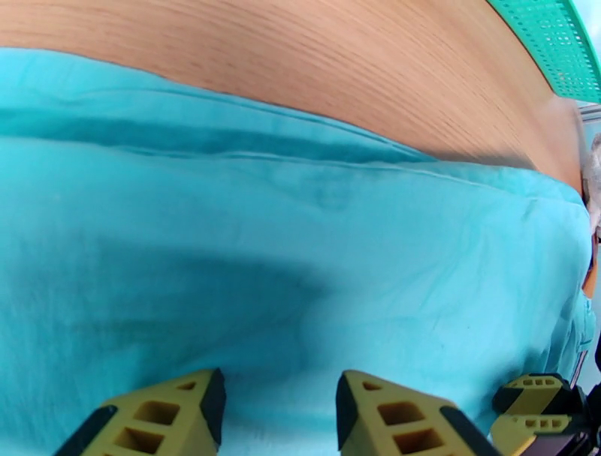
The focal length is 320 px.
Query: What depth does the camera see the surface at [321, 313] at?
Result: Looks like 0.108 m.
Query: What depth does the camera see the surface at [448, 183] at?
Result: Looks like 0.134 m.
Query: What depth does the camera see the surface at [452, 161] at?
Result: Looks like 0.142 m.
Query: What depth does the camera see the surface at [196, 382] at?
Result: Looks like 0.077 m.
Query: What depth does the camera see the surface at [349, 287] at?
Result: Looks like 0.112 m.
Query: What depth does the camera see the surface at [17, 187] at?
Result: Looks like 0.067 m.
